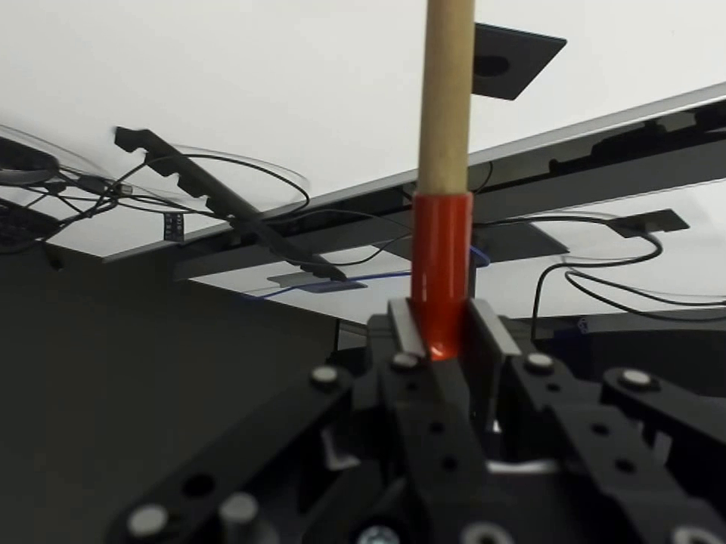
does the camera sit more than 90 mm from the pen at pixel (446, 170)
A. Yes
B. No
A

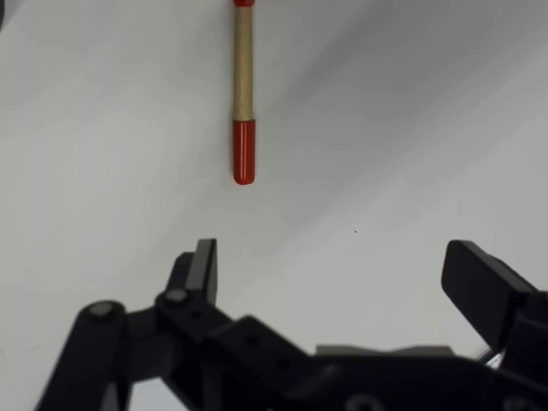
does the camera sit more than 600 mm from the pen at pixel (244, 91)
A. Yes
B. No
B

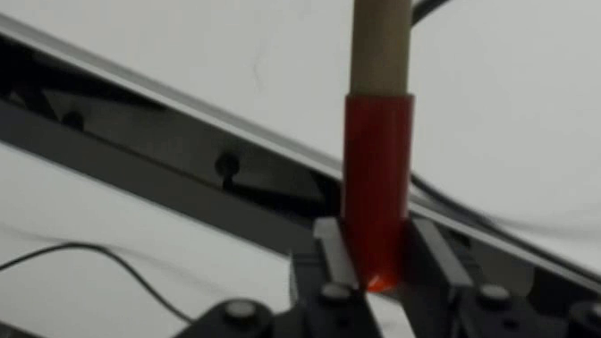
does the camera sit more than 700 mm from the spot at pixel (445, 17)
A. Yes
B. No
B

